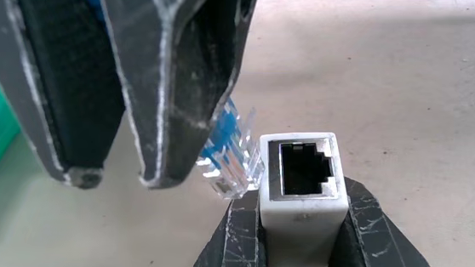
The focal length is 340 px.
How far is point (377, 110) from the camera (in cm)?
12.3
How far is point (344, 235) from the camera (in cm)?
7.0
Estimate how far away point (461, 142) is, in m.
0.111
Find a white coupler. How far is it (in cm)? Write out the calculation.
Pixel: (300, 200)
Edges: (259, 202), (348, 200)
Apparent size = √((348 - 259)² + (202 - 200)²) = 89 px
Physical size ≈ 1.8 cm
Depth = focal length · physical size / apparent size = 340 · 1.8 / 89 = 6.9 cm
